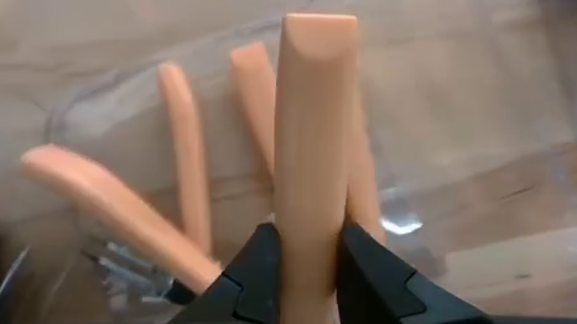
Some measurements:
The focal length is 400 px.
- depth to the surface at 477,283: 20.8cm.
- the surface at 336,32 camera depth: 9.0cm.
- the surface at 322,208 depth from viewpoint: 9.5cm.
- the surface at 354,246 vs the surface at 138,121 farther: The surface at 138,121.
- distance from camera to the surface at 259,93: 17.5cm.
- distance camera to the surface at 29,78: 17.8cm.
- line length the surface at 336,32 to the surface at 322,208: 4.0cm.
- dist the surface at 29,78 to the surface at 259,93: 10.7cm.
